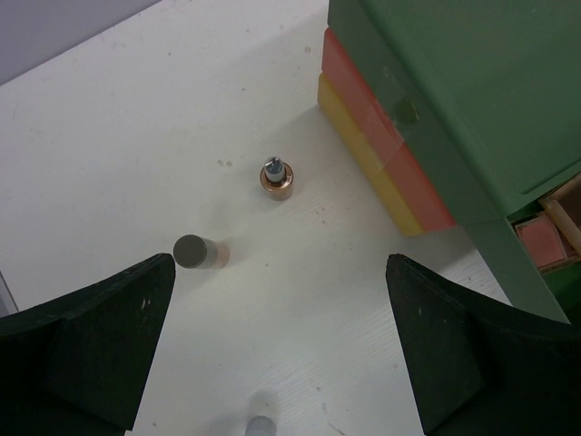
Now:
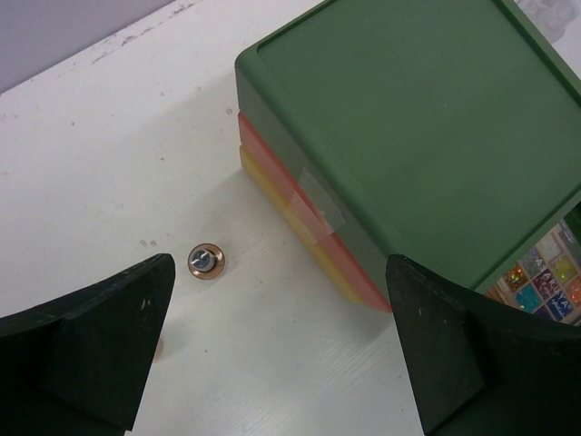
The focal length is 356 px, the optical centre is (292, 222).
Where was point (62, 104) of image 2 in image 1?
[161, 35]
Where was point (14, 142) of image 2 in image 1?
[120, 66]
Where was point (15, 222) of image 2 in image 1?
[117, 134]
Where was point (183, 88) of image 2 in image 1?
[268, 26]
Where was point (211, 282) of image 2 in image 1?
[277, 204]
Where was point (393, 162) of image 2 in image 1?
[471, 61]
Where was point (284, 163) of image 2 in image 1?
[364, 73]
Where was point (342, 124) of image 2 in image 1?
[426, 23]
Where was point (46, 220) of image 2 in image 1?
[141, 135]
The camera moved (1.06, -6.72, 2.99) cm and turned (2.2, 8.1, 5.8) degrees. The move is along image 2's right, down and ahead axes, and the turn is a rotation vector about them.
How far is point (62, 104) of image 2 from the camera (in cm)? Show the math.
In image 1: (161, 35)
Lens distortion: small
Without the rotation = (161, 35) rotated by (-2.2, -8.1, -5.8) degrees = (85, 57)
Disparity in y = 57 − 104 = -47 px
Pixels from centre = 57 − 222 = -165 px
Depth = (focal length × move down − pixels from centre × move ahead) ÷ disparity = (356 × (-6.72) − (-165) × 2.99) ÷ (-47) = (-2392.32 − (-493.35)) ÷ (-47) = -1898.97 ÷ (-47) = 40.4 cm
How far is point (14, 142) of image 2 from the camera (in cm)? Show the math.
In image 1: (120, 66)
Lens distortion: small
Without the rotation = (120, 66) rotated by (-2.2, -8.1, -5.8) degrees = (40, 91)
Disparity in y = 91 − 142 = -51 px
Pixels from centre = 91 − 222 = -131 px
Depth = (focal length × move down − pixels from centre × move ahead) ÷ disparity = (356 × (-6.72) − (-131) × 2.99) ÷ (-51) = (-2392.32 − (-391.69)) ÷ (-51) = -2000.63 ÷ (-51) = 39.2 cm
